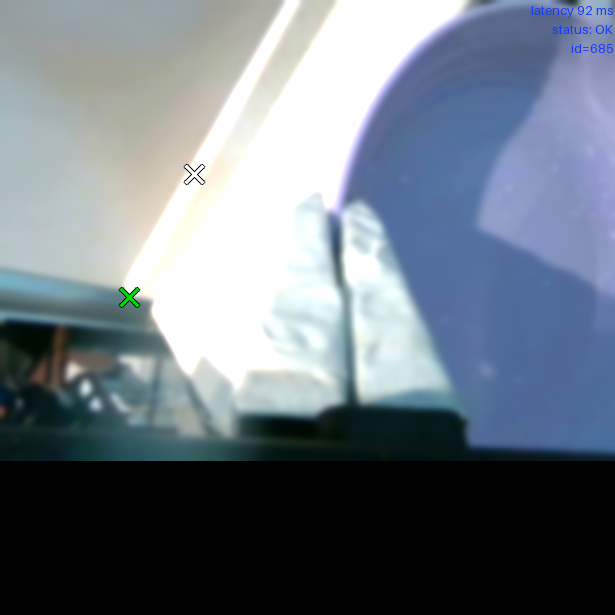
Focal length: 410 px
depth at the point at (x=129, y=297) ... 477 mm
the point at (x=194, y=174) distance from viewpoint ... 442 mm
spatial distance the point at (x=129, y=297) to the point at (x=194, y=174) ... 168 mm
